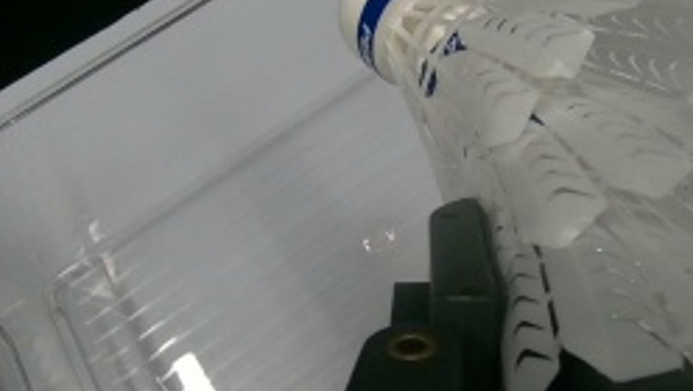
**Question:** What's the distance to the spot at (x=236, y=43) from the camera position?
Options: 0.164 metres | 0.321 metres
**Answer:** 0.321 metres

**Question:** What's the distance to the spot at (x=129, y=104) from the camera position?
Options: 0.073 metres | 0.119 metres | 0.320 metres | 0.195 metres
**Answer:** 0.320 metres

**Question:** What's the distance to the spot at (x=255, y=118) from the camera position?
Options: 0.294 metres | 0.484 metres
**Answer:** 0.294 metres

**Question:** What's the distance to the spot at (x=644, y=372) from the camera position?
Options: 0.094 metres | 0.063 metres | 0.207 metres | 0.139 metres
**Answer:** 0.063 metres

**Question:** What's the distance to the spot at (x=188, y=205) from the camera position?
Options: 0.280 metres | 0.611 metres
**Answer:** 0.280 metres

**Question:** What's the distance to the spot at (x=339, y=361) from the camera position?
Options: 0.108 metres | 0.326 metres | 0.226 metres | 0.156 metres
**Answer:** 0.226 metres

